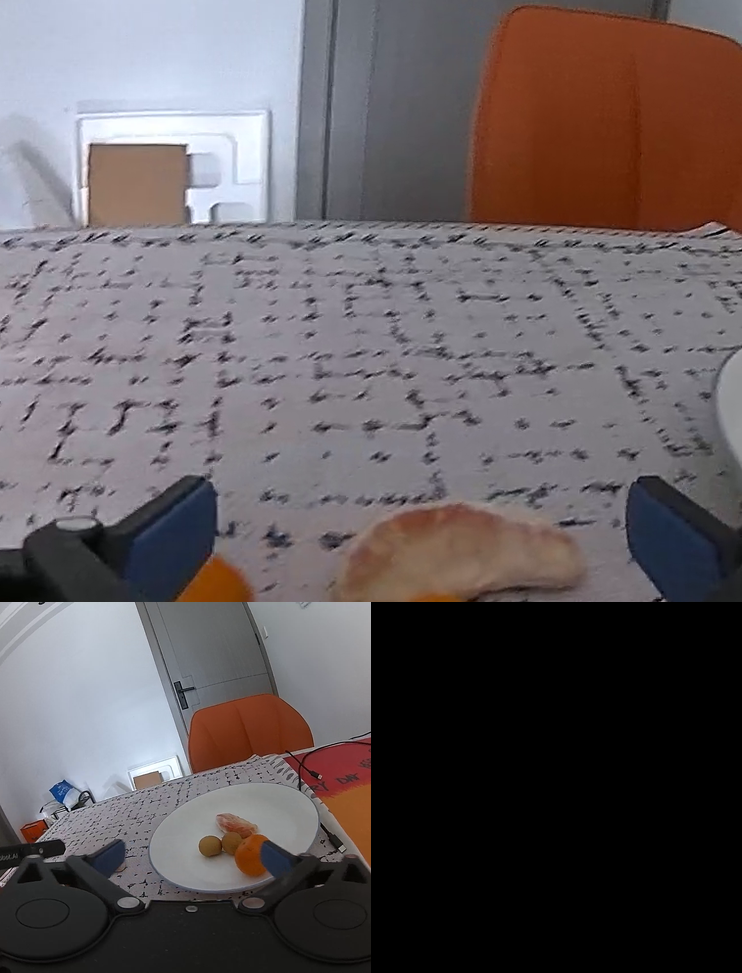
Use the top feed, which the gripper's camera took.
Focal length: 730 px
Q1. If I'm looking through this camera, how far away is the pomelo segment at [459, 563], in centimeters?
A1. 22.9cm

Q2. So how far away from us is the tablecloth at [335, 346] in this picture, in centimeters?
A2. 36.3cm

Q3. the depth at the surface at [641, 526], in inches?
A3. 5.0in

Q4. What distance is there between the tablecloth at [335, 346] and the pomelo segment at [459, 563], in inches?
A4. 6.1in

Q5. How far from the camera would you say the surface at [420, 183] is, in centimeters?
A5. 173.9cm

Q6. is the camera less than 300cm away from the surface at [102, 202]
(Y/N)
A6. Y

